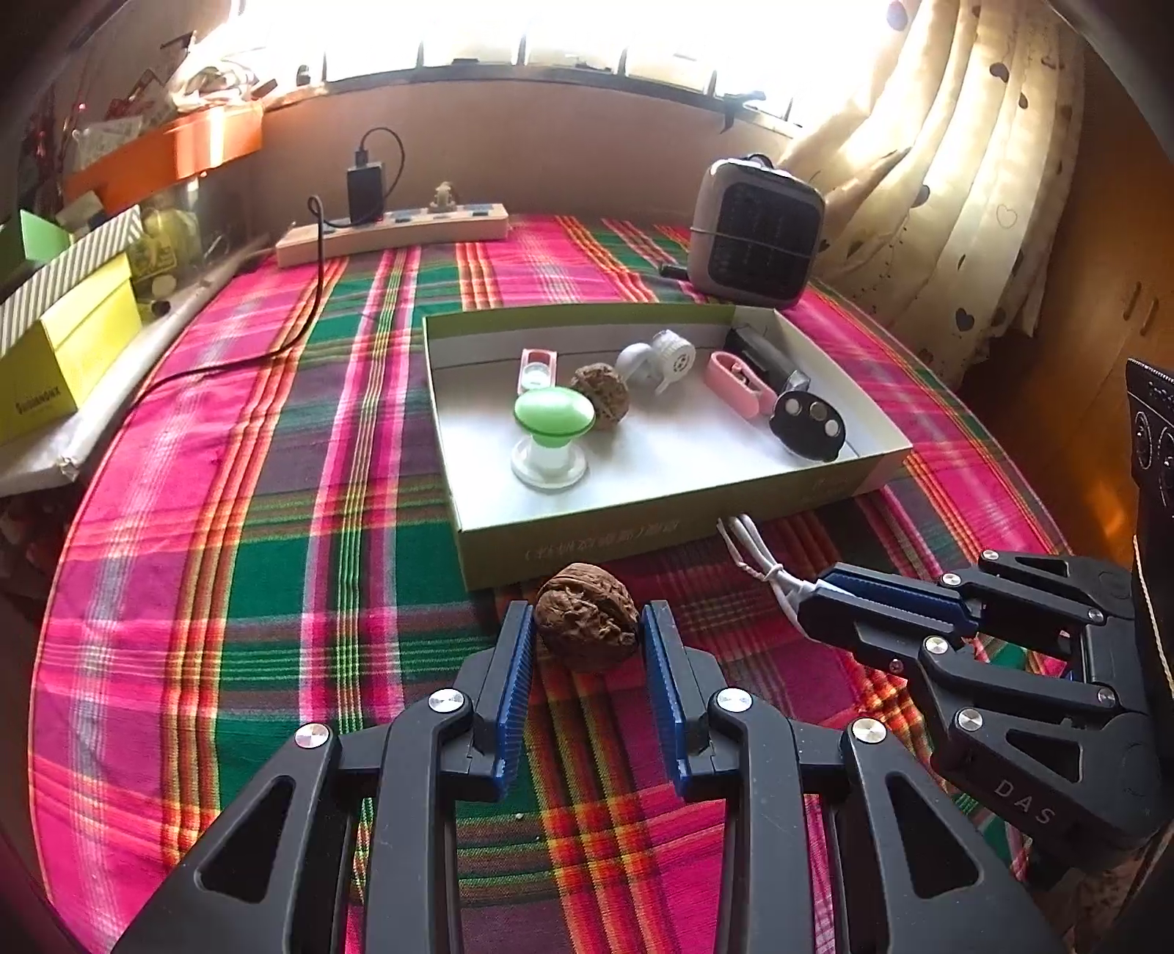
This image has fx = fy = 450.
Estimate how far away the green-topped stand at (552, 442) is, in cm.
19.0
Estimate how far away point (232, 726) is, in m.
0.11
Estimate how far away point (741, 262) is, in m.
0.34
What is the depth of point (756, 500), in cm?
17.6
